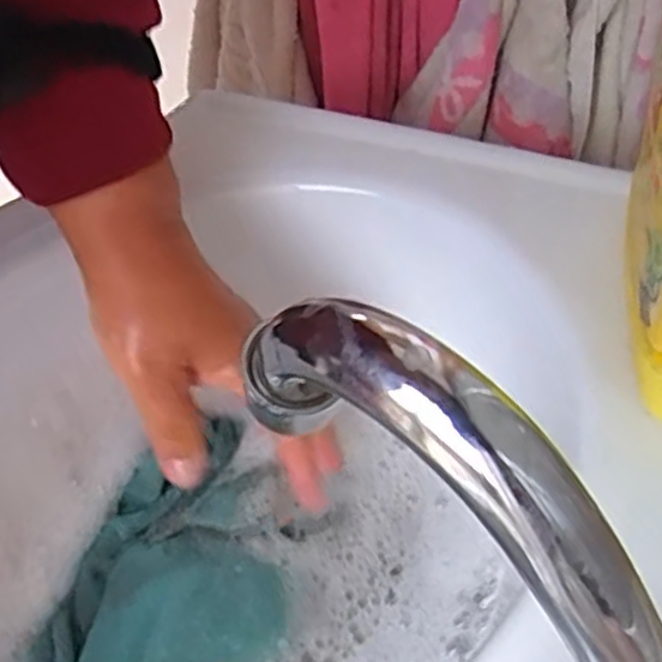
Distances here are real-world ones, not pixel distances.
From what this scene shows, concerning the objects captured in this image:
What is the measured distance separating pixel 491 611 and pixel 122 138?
280 mm

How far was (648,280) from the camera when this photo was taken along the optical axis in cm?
27.6

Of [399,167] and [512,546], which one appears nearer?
[512,546]

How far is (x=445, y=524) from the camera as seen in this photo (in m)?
0.42

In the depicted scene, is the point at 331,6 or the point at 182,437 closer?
the point at 182,437

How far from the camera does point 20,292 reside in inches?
17.10

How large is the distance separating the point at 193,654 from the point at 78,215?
0.21 metres

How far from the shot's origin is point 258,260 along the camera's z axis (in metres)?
0.47

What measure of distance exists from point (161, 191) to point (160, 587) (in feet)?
0.62

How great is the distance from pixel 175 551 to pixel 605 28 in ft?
1.26

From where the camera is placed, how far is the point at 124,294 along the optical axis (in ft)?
1.19

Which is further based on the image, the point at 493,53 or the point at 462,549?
the point at 493,53

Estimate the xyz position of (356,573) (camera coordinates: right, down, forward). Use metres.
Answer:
(0.015, 0.125, 0.413)

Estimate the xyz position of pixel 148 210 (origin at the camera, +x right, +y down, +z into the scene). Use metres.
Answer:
(-0.080, -0.055, 0.366)

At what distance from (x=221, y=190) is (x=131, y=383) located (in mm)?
149

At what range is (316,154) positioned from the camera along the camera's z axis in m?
0.44

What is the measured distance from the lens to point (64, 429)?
0.44 m

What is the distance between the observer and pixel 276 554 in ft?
1.34

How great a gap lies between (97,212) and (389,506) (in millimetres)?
210

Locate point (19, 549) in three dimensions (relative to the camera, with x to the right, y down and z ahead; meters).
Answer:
(-0.149, 0.106, 0.416)

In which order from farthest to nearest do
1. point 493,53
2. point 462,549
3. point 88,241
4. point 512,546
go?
1. point 493,53
2. point 462,549
3. point 88,241
4. point 512,546

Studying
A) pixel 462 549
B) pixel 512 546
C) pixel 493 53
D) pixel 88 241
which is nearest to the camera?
pixel 512 546

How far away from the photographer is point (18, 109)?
0.34 m
